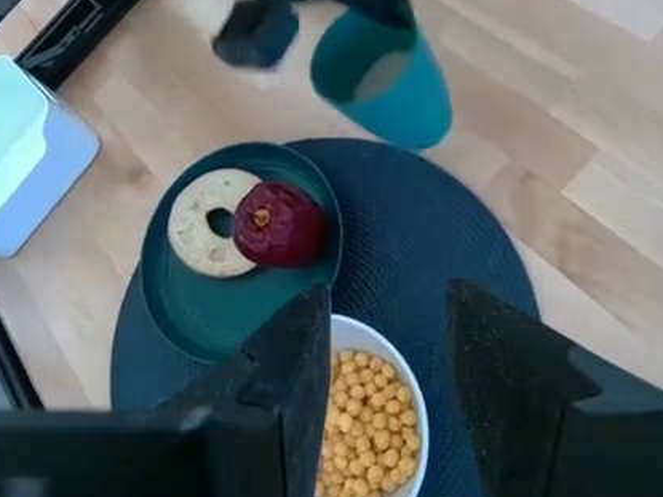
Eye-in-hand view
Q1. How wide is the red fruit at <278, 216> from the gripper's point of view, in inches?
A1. Maybe 2.9 in.

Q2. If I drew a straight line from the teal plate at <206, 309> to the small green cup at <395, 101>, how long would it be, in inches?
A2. That's roughly 10.2 in.

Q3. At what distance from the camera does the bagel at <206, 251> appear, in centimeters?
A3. About 47.0 cm from the camera.

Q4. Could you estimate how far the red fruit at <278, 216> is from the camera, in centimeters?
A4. I'd say 39.4 cm.

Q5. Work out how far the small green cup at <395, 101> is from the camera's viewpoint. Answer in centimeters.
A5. It's 33.4 cm away.

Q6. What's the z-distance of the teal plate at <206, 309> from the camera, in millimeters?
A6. Roughly 471 mm from the viewpoint.

